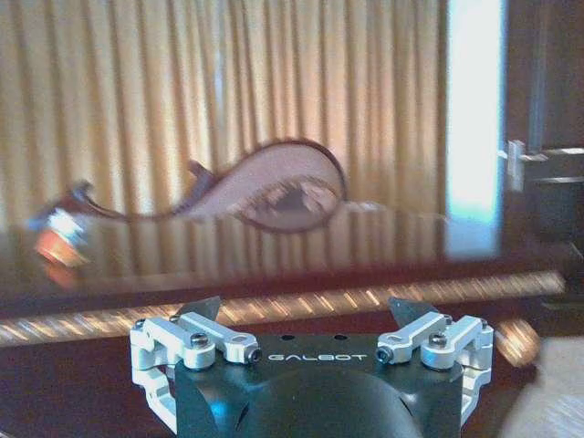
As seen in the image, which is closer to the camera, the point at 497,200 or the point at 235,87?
the point at 497,200

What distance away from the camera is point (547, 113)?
1.67m

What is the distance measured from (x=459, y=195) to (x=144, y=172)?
1971 millimetres

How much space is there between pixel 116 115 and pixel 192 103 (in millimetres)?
483

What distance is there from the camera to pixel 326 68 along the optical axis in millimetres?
2456

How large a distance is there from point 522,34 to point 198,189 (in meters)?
1.72

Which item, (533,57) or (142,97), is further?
(142,97)

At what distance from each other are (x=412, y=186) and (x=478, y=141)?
2.510ft

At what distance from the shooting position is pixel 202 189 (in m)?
1.88

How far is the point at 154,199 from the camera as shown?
7.714ft

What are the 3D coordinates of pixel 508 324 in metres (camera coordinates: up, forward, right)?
(-0.106, 0.363, 0.226)

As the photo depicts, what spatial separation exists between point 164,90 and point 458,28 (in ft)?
5.93

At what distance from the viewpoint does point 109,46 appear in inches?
86.34

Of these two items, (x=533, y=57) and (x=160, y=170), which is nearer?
(x=533, y=57)

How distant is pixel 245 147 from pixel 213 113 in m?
0.30

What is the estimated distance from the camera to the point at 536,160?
1.69m

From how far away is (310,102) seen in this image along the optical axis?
8.107 ft

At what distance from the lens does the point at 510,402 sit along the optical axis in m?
0.40

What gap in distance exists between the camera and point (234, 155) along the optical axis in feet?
7.81

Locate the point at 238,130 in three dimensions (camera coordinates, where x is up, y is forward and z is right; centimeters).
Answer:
(60.2, 237.5, -32.9)

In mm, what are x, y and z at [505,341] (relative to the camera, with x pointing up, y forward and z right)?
(-124, 365, 225)
